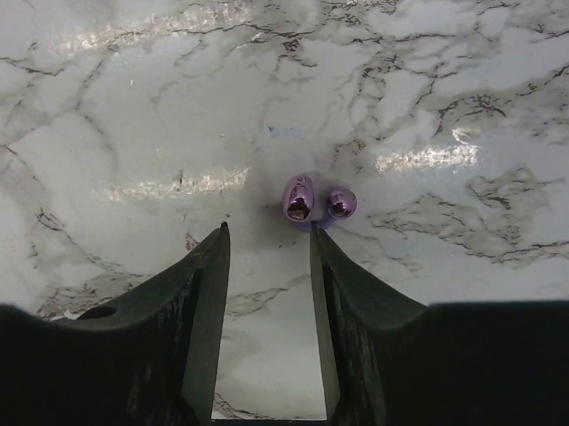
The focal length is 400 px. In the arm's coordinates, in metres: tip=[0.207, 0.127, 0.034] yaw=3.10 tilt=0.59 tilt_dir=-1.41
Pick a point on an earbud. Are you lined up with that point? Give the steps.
Earbud: pixel (299, 190)
Going straight down, the gripper lands at: (277, 217)
Offset right in the picture ~ 0.010 m
Offset up in the picture ~ 0.016 m
Picture right, in the arm's axes = (cos(yaw), sin(yaw)) = (cos(3.10), sin(3.10)) = (-0.999, 0.042)
Picture up, in the arm's axes = (-sin(yaw), cos(yaw)) = (-0.042, -0.999)
Move = offset right * picture right + offset up * picture up = 0.010 * (-0.999, 0.042) + 0.016 * (-0.042, -0.999) = (-0.011, -0.016) m
Goal = tip + move = (0.207, 0.127) + (-0.011, -0.016) = (0.196, 0.111) m
Distance to move = sqrt((-0.011)**2 + (-0.016)**2) = 0.019 m
Lined up (within 0.02 m)? 0.019 < 0.02, so yes
